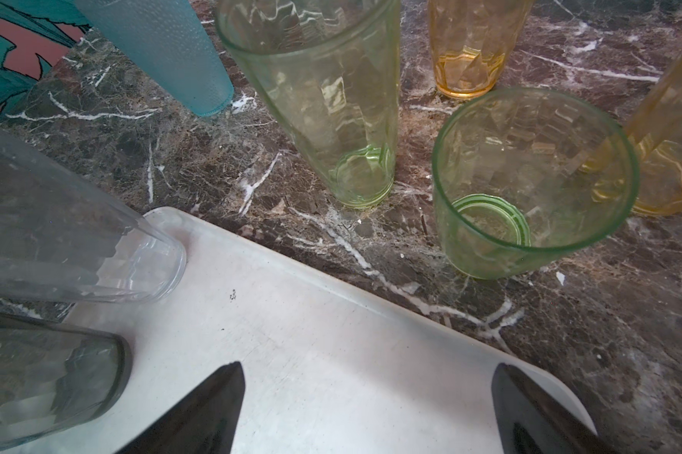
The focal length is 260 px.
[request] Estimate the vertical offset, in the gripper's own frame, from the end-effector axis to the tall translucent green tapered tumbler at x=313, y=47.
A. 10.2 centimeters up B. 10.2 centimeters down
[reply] A
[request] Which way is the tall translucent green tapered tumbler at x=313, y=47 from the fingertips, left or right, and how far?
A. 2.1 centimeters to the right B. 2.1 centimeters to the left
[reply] B
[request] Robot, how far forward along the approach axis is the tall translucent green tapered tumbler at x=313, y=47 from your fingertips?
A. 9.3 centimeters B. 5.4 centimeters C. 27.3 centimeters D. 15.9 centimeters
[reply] B
